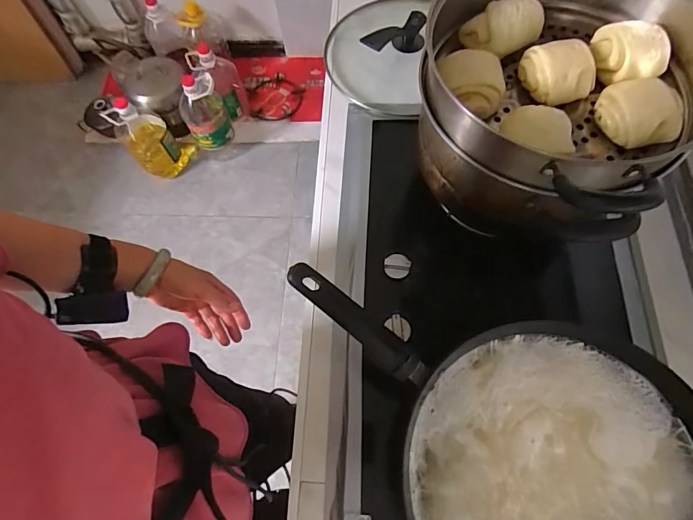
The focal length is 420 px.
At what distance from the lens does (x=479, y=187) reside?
0.486 m

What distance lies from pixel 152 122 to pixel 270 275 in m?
0.725

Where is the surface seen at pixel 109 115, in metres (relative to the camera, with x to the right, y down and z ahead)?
(-0.824, -0.501, 1.444)

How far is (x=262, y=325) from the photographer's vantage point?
4.696ft

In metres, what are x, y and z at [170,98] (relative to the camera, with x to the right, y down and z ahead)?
(-0.701, -0.641, 1.649)

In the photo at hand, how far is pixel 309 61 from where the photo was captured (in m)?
1.788

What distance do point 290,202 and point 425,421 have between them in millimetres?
1247

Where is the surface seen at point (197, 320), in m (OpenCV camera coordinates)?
(-0.217, 0.088, 0.603)

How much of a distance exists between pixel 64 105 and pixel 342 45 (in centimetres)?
164.2

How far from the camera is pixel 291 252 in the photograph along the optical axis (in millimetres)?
1482

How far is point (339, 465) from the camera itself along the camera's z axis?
55.7 cm

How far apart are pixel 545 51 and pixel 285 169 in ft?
4.139

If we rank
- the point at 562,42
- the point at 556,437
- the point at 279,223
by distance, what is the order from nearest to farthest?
the point at 556,437 < the point at 562,42 < the point at 279,223

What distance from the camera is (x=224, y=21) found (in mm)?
1701

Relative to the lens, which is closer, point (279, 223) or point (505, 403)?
point (505, 403)

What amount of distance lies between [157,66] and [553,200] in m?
1.680

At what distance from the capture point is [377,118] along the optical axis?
2.487 feet

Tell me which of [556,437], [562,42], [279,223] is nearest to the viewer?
[556,437]

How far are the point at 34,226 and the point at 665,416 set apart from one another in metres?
0.703

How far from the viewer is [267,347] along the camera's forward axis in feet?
4.532

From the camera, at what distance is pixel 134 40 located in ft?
5.659

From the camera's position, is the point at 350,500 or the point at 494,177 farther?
the point at 350,500
